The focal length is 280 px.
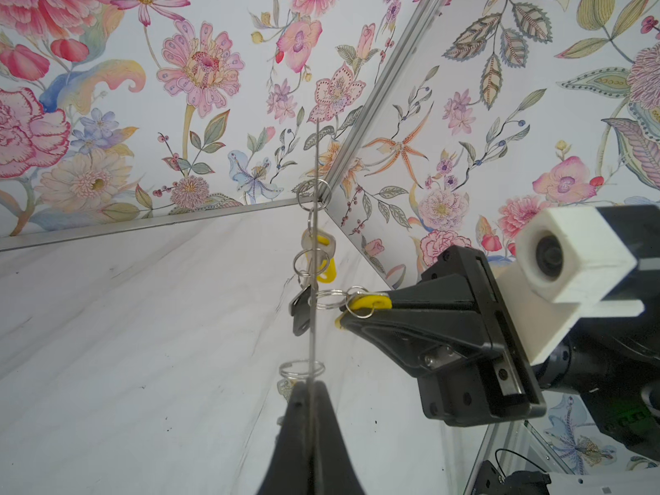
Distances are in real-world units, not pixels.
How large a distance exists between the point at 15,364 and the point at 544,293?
54.4cm

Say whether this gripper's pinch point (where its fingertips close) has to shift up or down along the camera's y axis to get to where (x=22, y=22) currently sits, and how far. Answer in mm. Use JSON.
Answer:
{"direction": "up", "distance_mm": 297}

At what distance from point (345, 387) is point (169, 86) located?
59.7 cm

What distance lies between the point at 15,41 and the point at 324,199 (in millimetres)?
777

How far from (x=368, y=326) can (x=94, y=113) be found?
51.4cm

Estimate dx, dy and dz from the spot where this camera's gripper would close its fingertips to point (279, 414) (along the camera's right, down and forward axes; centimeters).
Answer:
(-7.6, 20.3, 35.4)

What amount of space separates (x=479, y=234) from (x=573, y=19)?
1.368ft

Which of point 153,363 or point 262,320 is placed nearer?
point 153,363

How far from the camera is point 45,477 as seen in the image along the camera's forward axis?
0.285 metres

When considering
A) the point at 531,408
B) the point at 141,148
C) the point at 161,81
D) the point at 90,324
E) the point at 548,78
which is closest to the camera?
the point at 531,408

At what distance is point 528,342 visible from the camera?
0.558ft

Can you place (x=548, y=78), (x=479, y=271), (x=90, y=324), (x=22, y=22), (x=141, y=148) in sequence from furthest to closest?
(x=548, y=78) → (x=141, y=148) → (x=90, y=324) → (x=22, y=22) → (x=479, y=271)

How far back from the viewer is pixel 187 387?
1.335 ft

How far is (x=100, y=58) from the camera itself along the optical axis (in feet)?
1.190

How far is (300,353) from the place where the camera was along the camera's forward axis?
1.763ft

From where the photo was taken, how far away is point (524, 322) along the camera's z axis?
0.565ft

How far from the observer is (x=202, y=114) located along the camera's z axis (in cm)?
52.6

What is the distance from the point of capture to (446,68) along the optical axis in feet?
2.270

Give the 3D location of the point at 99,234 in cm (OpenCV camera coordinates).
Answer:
(-43.2, -2.4, 48.6)

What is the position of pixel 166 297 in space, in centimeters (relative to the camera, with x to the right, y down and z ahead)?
(-29.1, 8.3, 47.5)

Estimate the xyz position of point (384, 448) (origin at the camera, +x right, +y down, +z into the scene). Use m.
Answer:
(0.093, 0.328, 0.503)

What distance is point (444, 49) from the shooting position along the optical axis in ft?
2.253

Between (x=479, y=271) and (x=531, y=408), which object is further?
(x=479, y=271)

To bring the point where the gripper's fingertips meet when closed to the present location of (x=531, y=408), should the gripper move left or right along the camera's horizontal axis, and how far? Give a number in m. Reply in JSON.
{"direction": "right", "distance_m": 0.112}

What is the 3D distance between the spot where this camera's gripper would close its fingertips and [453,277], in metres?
0.130

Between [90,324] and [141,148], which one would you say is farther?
[141,148]

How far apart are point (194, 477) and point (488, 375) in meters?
0.378
